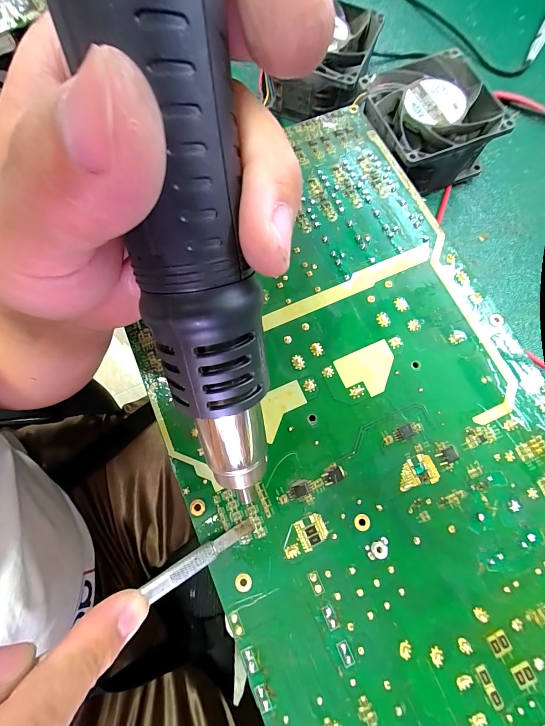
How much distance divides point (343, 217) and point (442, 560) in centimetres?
19.2

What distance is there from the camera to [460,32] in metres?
0.285

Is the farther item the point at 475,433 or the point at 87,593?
the point at 87,593

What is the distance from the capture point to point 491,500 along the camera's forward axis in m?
0.148

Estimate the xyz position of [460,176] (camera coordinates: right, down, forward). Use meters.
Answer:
(0.144, -0.143, 0.231)

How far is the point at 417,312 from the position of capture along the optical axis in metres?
0.172

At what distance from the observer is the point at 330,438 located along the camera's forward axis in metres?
0.155

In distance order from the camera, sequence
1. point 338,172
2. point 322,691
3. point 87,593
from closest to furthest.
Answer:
point 322,691
point 338,172
point 87,593

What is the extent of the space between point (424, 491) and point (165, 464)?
29.9cm

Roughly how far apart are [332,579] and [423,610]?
4.3cm

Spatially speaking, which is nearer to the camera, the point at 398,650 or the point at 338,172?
the point at 398,650

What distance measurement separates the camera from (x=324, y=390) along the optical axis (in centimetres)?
16.2

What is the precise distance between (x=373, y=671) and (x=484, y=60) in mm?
460

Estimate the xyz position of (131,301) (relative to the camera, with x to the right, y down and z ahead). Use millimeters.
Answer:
(-59, -26, 126)

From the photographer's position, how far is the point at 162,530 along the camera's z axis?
14.72 inches

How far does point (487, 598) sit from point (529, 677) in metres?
0.032

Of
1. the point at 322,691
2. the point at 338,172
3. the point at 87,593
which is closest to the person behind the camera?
the point at 322,691

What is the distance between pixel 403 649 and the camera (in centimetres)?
13.4

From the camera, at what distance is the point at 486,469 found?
151 millimetres

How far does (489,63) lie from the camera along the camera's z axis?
0.900 ft

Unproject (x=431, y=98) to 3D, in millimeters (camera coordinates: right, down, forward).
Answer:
(110, -183, 208)

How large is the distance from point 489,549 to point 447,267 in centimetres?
15.0

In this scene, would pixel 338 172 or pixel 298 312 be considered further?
pixel 338 172
